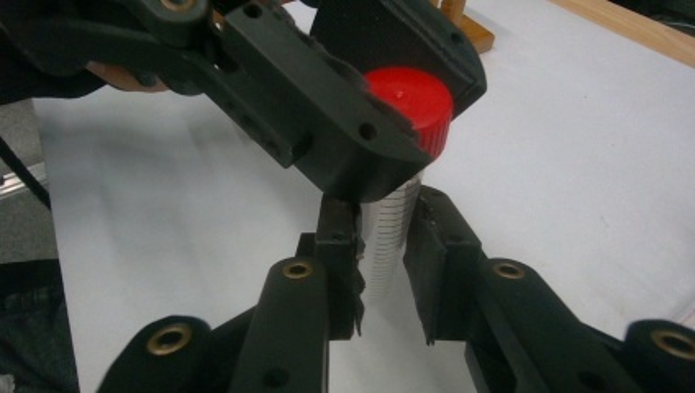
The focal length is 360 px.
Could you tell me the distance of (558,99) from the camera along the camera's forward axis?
293mm

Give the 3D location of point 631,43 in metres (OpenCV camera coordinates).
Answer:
(0.271, -0.145, 0.336)

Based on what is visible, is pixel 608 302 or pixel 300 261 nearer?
pixel 300 261

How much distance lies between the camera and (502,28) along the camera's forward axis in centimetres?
35.7

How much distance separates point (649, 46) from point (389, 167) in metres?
0.44

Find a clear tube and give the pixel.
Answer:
(387, 234)

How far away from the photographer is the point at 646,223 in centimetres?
22.1

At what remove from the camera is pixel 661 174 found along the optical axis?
0.24 m

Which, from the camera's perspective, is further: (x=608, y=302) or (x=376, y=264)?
(x=608, y=302)

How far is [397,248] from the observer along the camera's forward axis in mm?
105

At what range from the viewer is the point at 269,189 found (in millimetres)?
244

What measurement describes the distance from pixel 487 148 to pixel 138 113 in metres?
0.28

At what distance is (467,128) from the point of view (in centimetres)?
27.5

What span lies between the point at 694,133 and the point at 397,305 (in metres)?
0.27

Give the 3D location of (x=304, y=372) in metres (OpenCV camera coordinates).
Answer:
(-0.006, 0.024, 0.048)

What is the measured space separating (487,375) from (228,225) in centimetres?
18.8

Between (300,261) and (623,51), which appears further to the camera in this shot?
(623,51)

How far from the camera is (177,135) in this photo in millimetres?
276

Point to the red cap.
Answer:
[410, 102]
